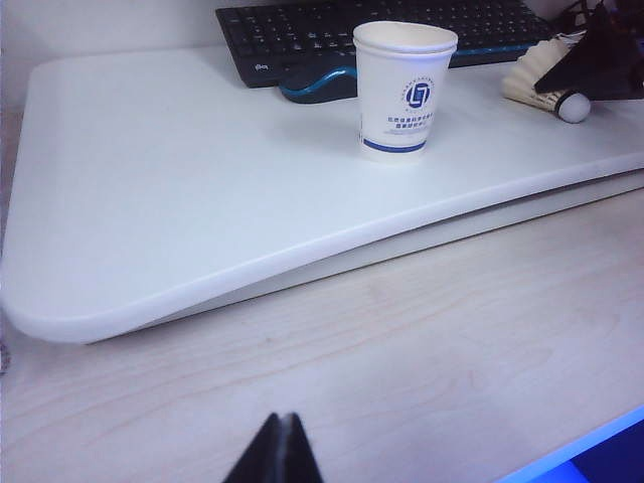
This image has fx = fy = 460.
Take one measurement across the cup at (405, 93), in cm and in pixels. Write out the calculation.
Actual size ≈ 9.7 cm
Opposite edges: (405, 22), (405, 158)
Size in the image = 158 - 22 = 136 px
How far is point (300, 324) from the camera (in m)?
0.294
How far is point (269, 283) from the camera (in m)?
0.295
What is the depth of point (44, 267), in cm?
24.5
